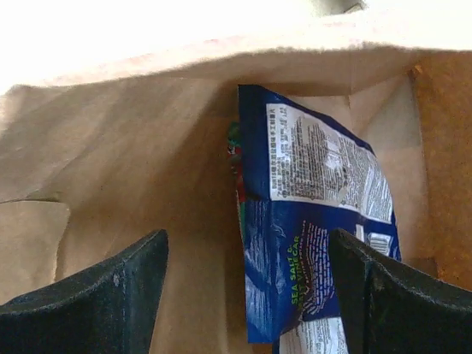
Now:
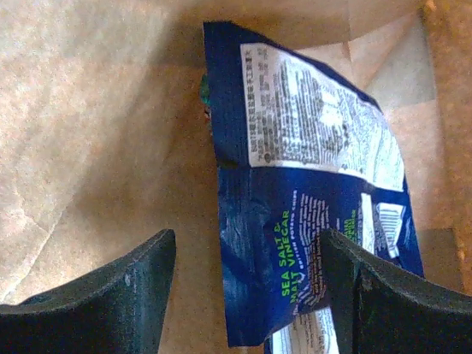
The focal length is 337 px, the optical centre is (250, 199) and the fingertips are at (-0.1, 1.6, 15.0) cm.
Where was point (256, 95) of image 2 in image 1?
[278, 144]
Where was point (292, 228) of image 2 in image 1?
[300, 250]
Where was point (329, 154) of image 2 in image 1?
[332, 192]
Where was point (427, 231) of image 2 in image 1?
[411, 259]
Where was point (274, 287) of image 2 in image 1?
[286, 296]
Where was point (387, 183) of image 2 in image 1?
[378, 216]
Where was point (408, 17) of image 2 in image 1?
[399, 76]
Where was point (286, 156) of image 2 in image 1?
[298, 193]
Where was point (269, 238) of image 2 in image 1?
[283, 257]
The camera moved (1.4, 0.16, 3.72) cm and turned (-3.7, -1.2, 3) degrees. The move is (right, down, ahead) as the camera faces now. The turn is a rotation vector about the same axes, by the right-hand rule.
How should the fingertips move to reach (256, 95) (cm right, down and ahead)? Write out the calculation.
Match in image 1: (278, 144)
Lens distortion: small
With the camera's turn undone = (278, 144) rotated by (3.7, 1.2, -3) degrees = (282, 120)
Parallax in x = 282 - 256 = 26 px
Pixels from centre = 282 - 250 = 32 px
Depth = (focal length * move right - pixels from centre * move ahead) / parallax = (337 * 1.4 - 32 * 3.72) / 26 = (471.8 - 119.04) / 26 = 352.76 / 26 = 13.6 cm
Right of the camera = (x - centre x) * depth / focal length = (256 - 250) * 13.6 / 337 = 0.2 cm
Down from the camera = (y - centre y) * depth / focal length = (95 - 199) * 13.6 / 337 = -4.2 cm
From the fingertips = (right, down, depth) - fingertips = (0.2, -4.2, 13.6) - (-0.1, 1.6, 15.0) = (0.3, -5.8, -1.4) cm
Between the fingers? no
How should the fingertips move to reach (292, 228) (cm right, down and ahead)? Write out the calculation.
Match in image 1: (300, 250)
Lens distortion: small
With the camera's turn undone = (300, 250) rotated by (3.7, 1.2, -3) degrees = (309, 225)
Parallax in x = 309 - 292 = 17 px
Pixels from centre = 309 - 250 = 59 px
Depth = (focal length * move right - pixels from centre * move ahead) / parallax = (337 * 1.4 - 59 * 3.72) / 17 = (471.8 - 219.48) / 17 = 252.32 / 17 = 14.8 cm
Right of the camera = (x - centre x) * depth / focal length = (292 - 250) * 14.8 / 337 = 1.8 cm
Down from the camera = (y - centre y) * depth / focal length = (228 - 199) * 14.8 / 337 = 1.3 cm
From the fingertips = (right, down, depth) - fingertips = (1.8, 1.3, 14.8) - (-0.1, 1.6, 15.0) = (1.9, -0.3, -0.2) cm
Between the fingers? yes
